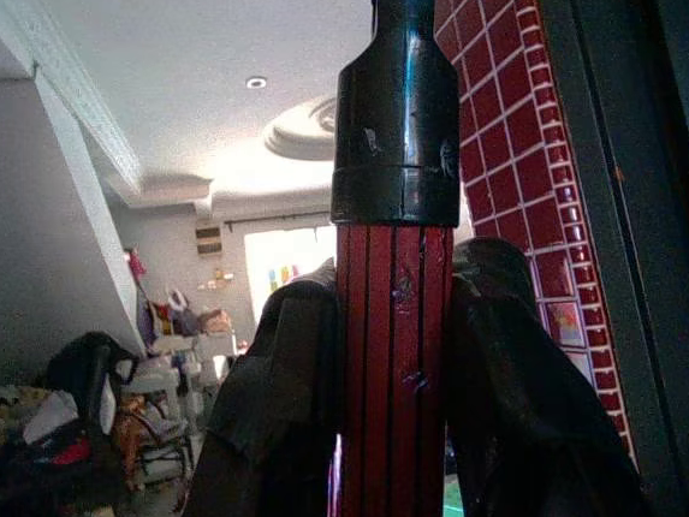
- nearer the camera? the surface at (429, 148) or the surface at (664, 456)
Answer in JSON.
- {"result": "surface at (429, 148)"}
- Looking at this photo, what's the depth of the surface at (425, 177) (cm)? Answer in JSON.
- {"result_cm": 7.9}
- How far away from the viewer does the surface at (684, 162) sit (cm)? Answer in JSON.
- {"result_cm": 46.9}
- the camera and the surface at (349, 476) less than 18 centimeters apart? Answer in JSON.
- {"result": true}
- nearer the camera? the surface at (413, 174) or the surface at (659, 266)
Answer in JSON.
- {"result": "surface at (413, 174)"}
